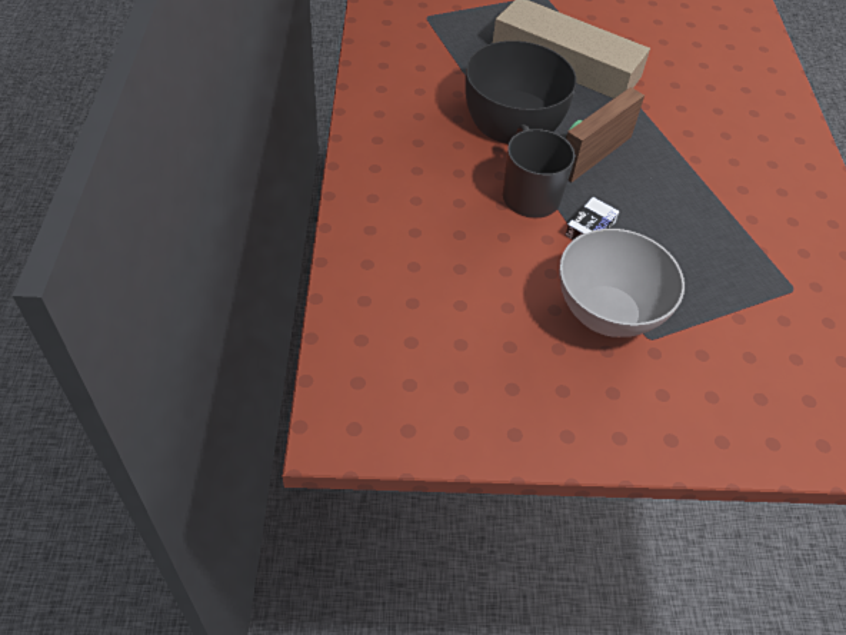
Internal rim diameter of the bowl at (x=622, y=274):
13.6 cm
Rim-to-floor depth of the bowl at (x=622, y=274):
6.5 cm
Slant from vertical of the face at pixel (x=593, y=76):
0°
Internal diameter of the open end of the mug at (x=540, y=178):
8.1 cm
